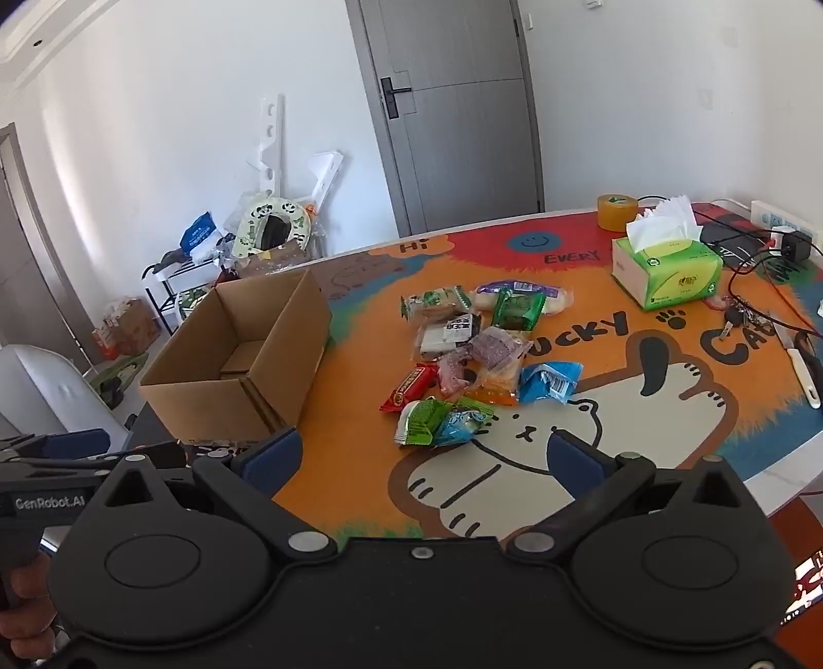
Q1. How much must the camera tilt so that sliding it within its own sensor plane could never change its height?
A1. Roughly 55°.

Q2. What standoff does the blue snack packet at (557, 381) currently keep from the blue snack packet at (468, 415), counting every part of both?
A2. Roughly 3.4 cm.

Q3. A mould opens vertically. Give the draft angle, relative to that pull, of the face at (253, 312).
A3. Roughly 3°.

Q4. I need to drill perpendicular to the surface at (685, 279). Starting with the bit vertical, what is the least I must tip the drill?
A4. Roughly 88°.

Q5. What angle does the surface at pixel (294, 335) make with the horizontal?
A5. Roughly 85°.

